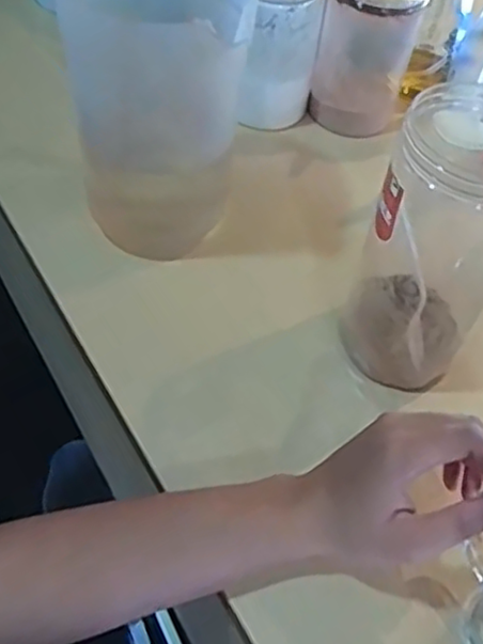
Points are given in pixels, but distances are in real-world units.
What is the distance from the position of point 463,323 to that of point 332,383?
0.374ft

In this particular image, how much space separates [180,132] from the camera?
47.1 centimetres

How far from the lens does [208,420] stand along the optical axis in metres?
0.484

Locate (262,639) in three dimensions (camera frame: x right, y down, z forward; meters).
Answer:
(0.013, 0.169, 0.418)

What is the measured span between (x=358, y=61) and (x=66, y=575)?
19.39 inches

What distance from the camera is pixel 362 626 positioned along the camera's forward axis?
1.396 feet

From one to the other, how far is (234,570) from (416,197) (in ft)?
1.045

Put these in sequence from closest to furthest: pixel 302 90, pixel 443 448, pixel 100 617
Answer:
pixel 443 448 → pixel 100 617 → pixel 302 90

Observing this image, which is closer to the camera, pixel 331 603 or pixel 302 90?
pixel 331 603

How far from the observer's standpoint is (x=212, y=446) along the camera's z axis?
0.474 metres

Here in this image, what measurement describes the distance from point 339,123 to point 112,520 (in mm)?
436

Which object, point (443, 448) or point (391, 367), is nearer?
point (443, 448)

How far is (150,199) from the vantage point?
0.551 m

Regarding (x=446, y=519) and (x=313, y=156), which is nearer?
(x=446, y=519)

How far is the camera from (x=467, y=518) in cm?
37.2

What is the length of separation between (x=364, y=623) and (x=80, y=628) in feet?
0.515

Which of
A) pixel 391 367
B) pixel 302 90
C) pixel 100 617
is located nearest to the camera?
pixel 100 617

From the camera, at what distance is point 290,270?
558 millimetres

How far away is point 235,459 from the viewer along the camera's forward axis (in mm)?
471

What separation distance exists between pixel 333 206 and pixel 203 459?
252 millimetres

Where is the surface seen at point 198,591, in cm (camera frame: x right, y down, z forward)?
(-2.3, 14.4, 41.6)

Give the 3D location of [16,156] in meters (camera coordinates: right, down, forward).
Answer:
(-0.197, -0.147, 0.594)

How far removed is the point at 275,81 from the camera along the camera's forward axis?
0.601 metres
